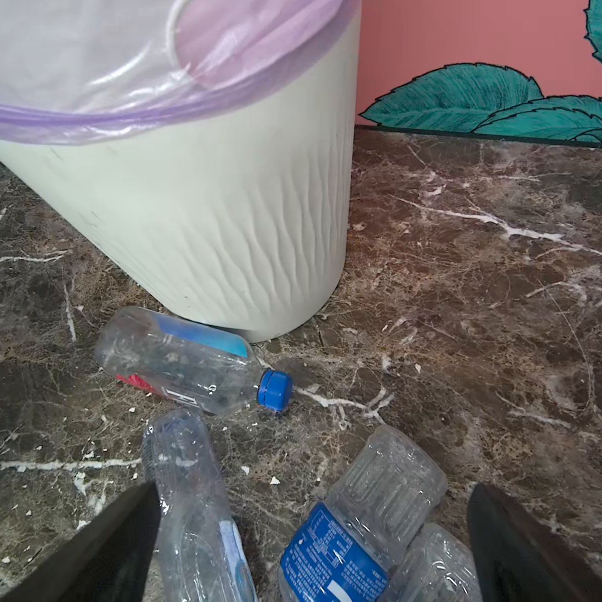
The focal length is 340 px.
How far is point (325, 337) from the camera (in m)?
0.352
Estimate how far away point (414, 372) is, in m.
0.324
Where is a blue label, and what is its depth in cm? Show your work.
Pixel: (189, 331)
Edge pixels: (156, 320), (246, 348)
Size in the image = sqrt((246 - 156)^2 + (348 - 320)^2) = 94 px
Physical size: about 8.8 cm
Distance = focal length * physical size / size in the image = 340 * 8.8 / 94 = 31.8 cm
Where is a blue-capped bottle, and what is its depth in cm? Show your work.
Pixel: (192, 362)
Edge pixels: (100, 334), (290, 395)
Size in the image = sqrt((290 - 100)^2 + (395 - 334)^2) = 200 px
Physical size: about 18.4 cm
Distance = focal length * physical size / size in the image = 340 * 18.4 / 200 = 31.3 cm
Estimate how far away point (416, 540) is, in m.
0.226
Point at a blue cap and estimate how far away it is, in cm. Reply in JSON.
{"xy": [276, 381], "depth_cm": 28.9}
